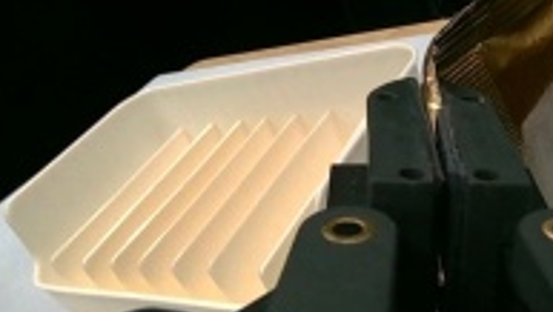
Seen from the camera, pixel (267, 158) lies at a depth of 34.8 centimeters.
The camera is separated from the packet at pixel (522, 15) by 12.3 centimeters.
Pixel (224, 296) lies at roughly 28.6 centimeters from the camera.
